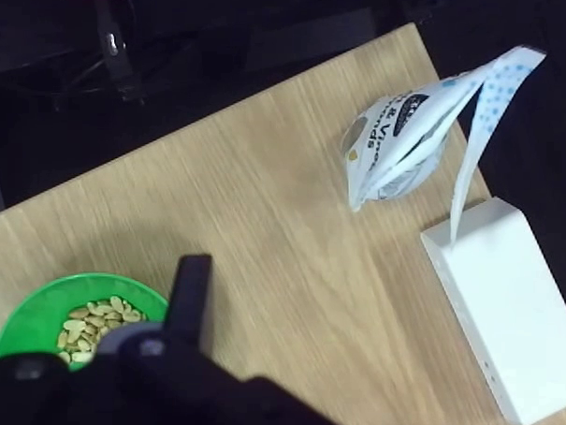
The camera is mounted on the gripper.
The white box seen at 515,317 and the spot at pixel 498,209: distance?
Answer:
About 3.7 in.
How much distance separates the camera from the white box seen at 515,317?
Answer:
Its depth is about 22.8 in.
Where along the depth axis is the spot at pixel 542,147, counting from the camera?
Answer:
Estimated at 55.5 in.
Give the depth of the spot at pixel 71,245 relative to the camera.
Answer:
Estimated at 23.5 in.
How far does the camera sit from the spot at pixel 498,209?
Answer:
Roughly 23.3 in from the viewpoint.
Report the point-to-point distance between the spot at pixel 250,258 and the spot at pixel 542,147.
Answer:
The distance is about 39.0 in.
